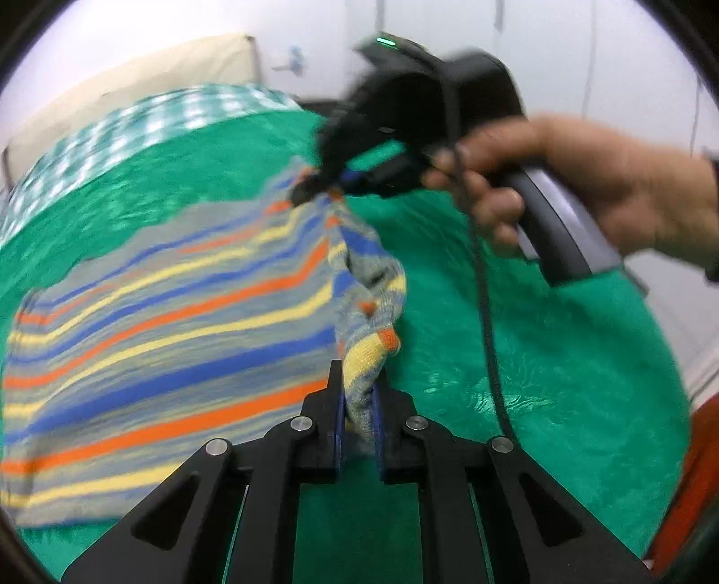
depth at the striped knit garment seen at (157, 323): 15cm
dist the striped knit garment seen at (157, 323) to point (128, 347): 3cm
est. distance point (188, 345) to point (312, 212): 13cm
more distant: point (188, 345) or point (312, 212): point (312, 212)
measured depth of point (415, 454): 7cm
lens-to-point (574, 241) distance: 11cm
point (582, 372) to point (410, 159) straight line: 19cm
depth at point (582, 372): 14cm
